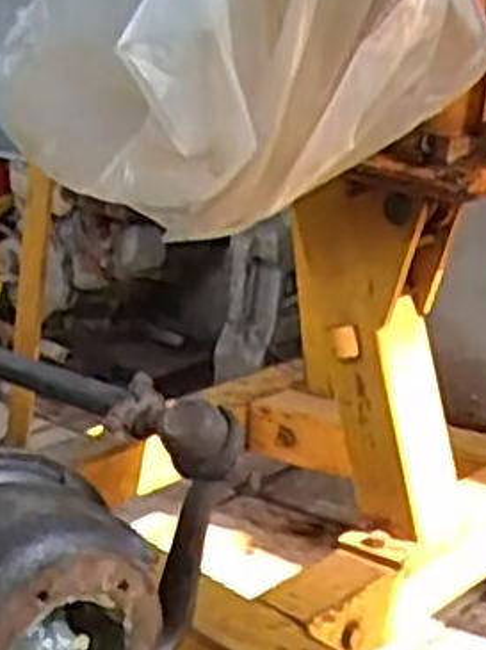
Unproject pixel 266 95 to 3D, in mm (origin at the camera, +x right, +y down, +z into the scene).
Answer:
(17, -162, 804)

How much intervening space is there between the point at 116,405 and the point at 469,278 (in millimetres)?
1091

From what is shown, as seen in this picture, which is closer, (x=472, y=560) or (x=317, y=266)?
(x=317, y=266)

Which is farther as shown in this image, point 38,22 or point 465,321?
point 465,321

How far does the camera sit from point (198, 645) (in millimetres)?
921

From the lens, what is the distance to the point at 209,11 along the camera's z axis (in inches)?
28.04

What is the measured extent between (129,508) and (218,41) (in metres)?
0.715

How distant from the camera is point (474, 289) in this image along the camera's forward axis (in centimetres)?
173.0

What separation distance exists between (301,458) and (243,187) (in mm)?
602

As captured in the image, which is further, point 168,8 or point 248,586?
point 248,586

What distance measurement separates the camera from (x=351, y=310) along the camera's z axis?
104.8 cm

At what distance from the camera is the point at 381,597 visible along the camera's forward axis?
3.308ft

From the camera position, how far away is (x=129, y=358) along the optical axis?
80.96 inches

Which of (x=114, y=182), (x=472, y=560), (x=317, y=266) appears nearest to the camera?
(x=114, y=182)

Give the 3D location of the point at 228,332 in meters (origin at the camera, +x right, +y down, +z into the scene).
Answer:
(-0.022, 0.012, 1.773)

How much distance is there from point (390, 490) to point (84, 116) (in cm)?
48.6

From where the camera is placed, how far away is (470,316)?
5.676 feet

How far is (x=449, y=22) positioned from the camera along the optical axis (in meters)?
0.722

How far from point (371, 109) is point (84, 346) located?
1197 mm

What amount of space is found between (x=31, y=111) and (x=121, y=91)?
7.6 centimetres

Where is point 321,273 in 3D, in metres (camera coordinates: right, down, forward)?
(0.072, -0.047, 1.035)

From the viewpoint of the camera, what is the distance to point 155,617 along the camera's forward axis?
2.213ft

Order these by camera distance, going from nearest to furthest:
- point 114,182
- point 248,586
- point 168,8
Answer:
1. point 168,8
2. point 114,182
3. point 248,586
